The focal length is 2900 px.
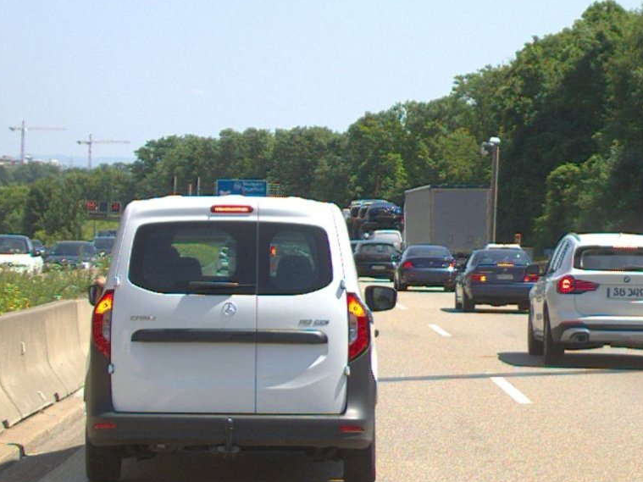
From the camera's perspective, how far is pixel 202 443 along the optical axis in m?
16.7

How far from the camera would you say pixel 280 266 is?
55.1 feet

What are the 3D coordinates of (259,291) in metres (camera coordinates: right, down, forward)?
(-0.36, 0.29, 16.75)

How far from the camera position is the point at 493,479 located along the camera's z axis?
18.7 metres

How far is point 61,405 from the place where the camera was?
23.2m

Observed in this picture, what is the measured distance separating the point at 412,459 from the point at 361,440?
411 cm

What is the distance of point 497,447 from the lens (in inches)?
858

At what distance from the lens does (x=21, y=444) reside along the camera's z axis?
20.0 meters

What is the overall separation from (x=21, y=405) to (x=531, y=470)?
13.4ft

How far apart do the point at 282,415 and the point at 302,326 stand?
0.52 m

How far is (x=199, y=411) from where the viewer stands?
55.0 feet

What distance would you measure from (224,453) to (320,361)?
767 millimetres

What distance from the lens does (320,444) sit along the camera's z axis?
16712 mm

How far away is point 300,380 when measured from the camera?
16.8 metres

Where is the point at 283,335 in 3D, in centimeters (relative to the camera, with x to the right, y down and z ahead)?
(-22, 55, 1677)

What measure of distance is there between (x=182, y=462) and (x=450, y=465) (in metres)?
3.24

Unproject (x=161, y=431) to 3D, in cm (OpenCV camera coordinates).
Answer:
(-92, 109, 1673)
